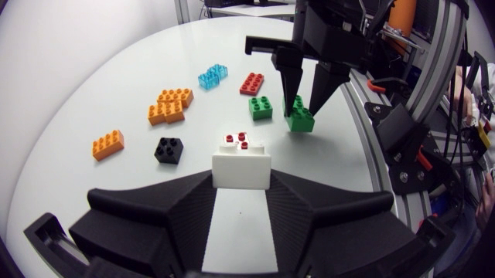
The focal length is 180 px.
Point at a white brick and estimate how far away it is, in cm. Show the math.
Pixel: (241, 167)
Opposite edges: (212, 166), (270, 168)
Apparent size = sqrt((270 - 212)**2 + (168 - 166)**2) = 58 px
True size ~ 3.3 cm
Distance = focal length * true size / apparent size = 180 * 3.3 / 58 = 10.2 cm
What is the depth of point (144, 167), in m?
0.22
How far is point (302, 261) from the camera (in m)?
0.04
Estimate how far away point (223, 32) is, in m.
0.63
